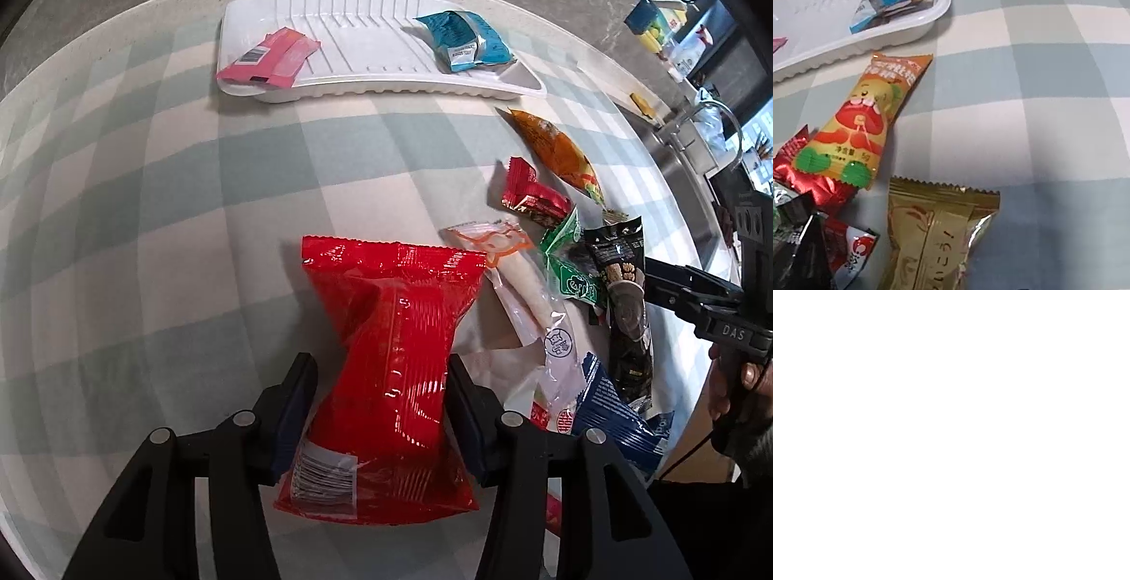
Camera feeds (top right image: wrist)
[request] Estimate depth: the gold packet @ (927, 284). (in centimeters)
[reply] 11 centimeters
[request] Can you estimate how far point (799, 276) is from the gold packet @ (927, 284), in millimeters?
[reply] 51 millimeters
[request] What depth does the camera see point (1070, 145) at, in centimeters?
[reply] 15 centimeters
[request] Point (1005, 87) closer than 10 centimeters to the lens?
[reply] no
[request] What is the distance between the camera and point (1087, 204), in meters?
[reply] 0.13 meters
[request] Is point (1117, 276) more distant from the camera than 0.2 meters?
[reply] no
